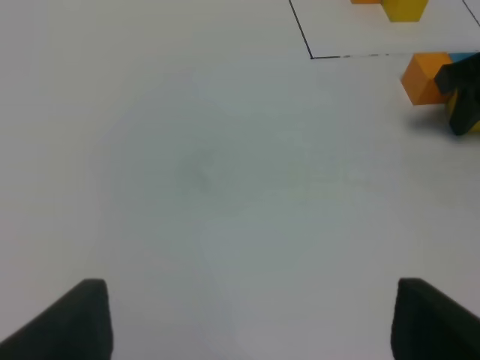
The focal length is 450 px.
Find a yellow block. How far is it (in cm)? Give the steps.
Position in the image: (397, 13)
Edges: (385, 10), (423, 10)
Span in the image = 423 - 385 = 38 px
Physical span ≈ 4.6 cm
Distance from the camera = focal length · physical span / span in the image = 450 · 4.6 / 38 = 54.5 cm
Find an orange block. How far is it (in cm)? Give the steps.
Position in the image: (424, 67)
Edges: (426, 53), (426, 103)
Span in the image = 103 - 53 = 50 px
Physical span ≈ 5.3 cm
Distance from the camera = focal length · physical span / span in the image = 450 · 5.3 / 50 = 47.7 cm
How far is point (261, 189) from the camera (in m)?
0.41
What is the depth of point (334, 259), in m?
0.37
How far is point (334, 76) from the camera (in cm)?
51.5
